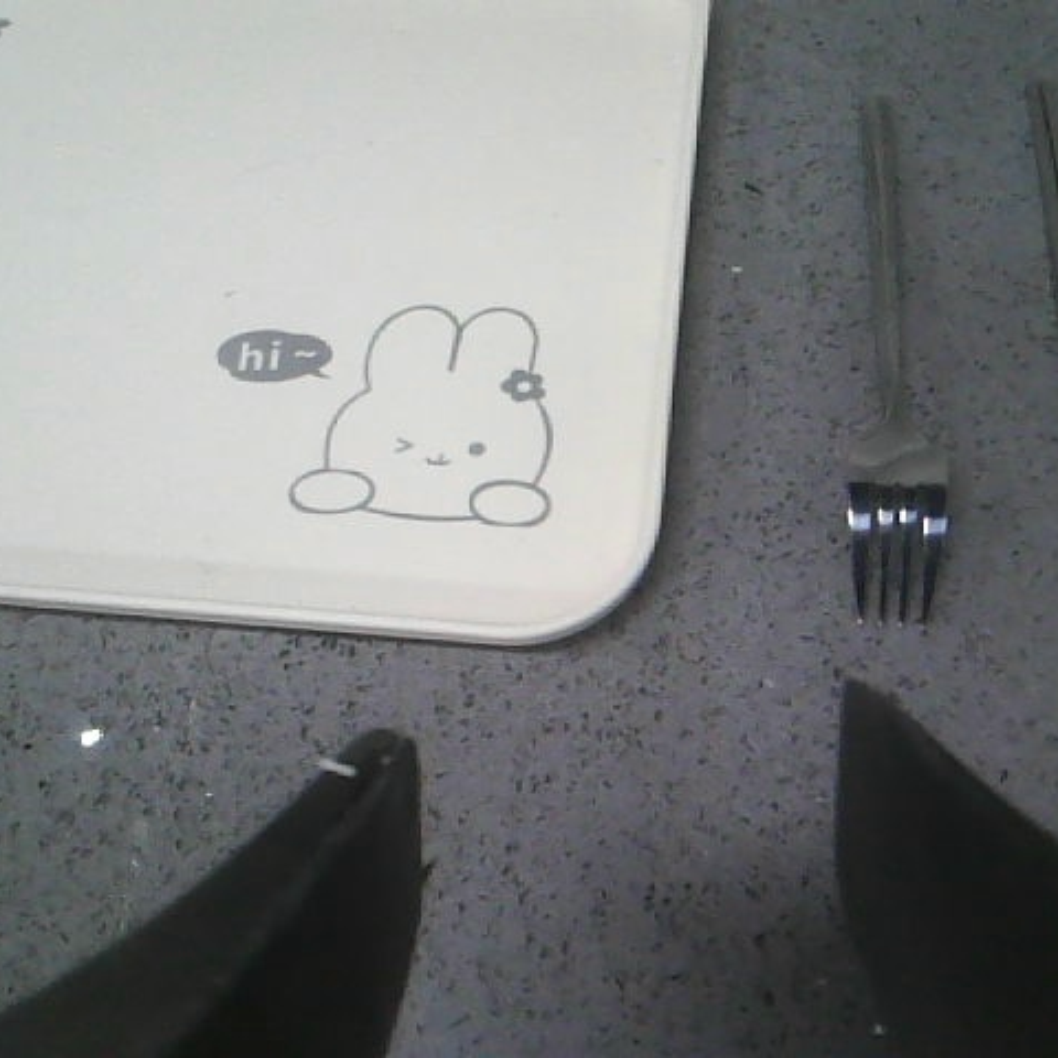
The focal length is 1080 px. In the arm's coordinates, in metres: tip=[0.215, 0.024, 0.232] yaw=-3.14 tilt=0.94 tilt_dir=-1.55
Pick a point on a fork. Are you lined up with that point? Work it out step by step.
Fork: at (895, 512)
Spot straight below the gripper: (663, 997)
Error right in the image: about 0.061 m
Error up in the image: about 0.108 m
Image right, in the arm's axes = (cos(yaw), sin(yaw)) = (cos(-3.14), sin(-3.14)) = (-1.000, -0.002)
Image up, in the arm's axes = (-sin(yaw), cos(yaw)) = (0.002, -1.000)
Move = error right * image right + error up * image up = 0.061 * (-1.000, -0.002) + 0.108 * (0.002, -1.000) = (-0.061, -0.108) m
Goal = tip + move = (0.215, 0.024) + (-0.061, -0.108) = (0.154, -0.084) m
Distance to move = sqrt((-0.061)^2 + (-0.108)^2) = 0.124 m
Lined up (within 0.02 m)? 0.124 >= 0.02, so no
